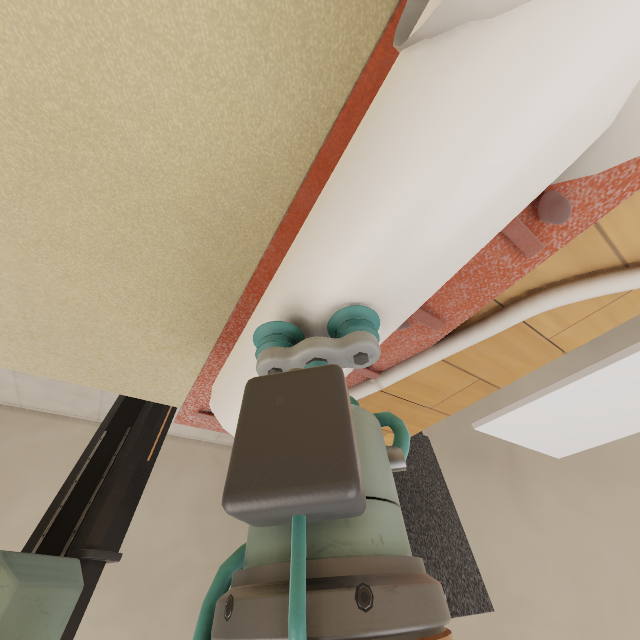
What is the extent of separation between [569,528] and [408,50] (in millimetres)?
1788

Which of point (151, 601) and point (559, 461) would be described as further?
point (151, 601)

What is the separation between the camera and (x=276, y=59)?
18.2 cm

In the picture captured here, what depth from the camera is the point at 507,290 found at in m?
0.349

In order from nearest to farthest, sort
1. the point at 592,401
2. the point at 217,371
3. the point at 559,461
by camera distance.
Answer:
1. the point at 217,371
2. the point at 592,401
3. the point at 559,461

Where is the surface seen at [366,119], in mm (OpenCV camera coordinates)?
(24, -103, 127)

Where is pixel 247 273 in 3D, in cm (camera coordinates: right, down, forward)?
(-8.8, -5.6, 29.8)

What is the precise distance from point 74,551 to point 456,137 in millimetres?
1023

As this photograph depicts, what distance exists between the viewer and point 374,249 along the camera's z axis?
0.420 ft

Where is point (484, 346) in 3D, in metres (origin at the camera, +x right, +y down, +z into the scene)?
(0.286, 0.046, 0.428)

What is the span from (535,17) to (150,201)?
11.21 inches

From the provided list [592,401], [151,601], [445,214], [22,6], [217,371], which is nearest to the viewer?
[445,214]

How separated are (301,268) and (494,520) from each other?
6.105 ft

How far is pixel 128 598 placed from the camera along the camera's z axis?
1.470 metres

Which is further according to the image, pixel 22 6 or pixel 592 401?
pixel 592 401

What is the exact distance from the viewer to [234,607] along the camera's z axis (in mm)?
56

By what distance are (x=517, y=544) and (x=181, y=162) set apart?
192.9 centimetres

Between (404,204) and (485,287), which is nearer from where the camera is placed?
(404,204)

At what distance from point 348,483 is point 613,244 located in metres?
0.464

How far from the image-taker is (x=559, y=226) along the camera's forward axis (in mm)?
278

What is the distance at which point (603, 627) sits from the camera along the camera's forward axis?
932 mm

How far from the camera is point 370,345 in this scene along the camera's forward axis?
128mm

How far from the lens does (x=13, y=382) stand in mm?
1557
